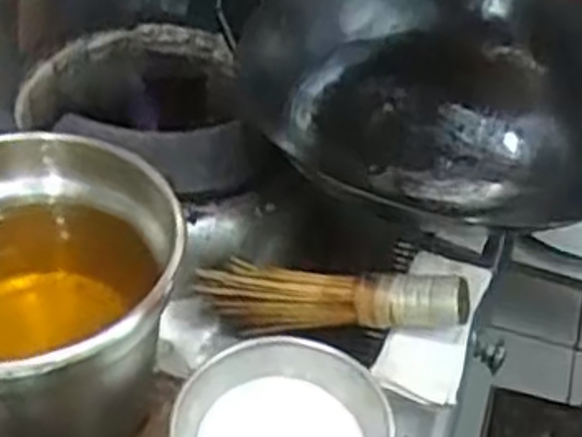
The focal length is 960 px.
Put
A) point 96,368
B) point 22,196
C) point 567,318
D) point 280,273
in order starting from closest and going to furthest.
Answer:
point 96,368
point 22,196
point 280,273
point 567,318

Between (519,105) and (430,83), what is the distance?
11.8 centimetres

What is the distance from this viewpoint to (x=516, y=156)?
0.982 meters

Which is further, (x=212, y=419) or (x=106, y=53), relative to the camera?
(x=106, y=53)

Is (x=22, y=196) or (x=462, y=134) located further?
(x=462, y=134)

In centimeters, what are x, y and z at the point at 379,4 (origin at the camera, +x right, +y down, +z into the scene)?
(10.3, -24.8, 109.9)

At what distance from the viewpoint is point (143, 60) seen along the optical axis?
127.3 cm

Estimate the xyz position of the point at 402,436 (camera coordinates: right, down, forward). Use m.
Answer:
(0.098, 0.190, 0.849)

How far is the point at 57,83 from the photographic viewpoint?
1244 millimetres

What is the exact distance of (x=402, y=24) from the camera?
1109 mm

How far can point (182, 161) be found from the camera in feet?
3.100

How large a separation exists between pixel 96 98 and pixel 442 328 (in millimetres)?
581

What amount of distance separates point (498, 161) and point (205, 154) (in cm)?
31.7

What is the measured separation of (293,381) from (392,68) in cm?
41.3

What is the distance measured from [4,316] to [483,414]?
3.790 feet

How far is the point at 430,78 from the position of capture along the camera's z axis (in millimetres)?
1082

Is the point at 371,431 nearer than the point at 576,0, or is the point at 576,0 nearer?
the point at 371,431

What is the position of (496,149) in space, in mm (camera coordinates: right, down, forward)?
(225, -75, 1034)

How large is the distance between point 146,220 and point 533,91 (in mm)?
523

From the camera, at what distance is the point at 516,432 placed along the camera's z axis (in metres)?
1.756

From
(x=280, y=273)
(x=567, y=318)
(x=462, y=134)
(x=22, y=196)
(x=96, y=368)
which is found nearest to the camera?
(x=96, y=368)

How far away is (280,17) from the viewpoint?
1.035 metres

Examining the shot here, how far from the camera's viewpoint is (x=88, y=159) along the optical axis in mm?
786
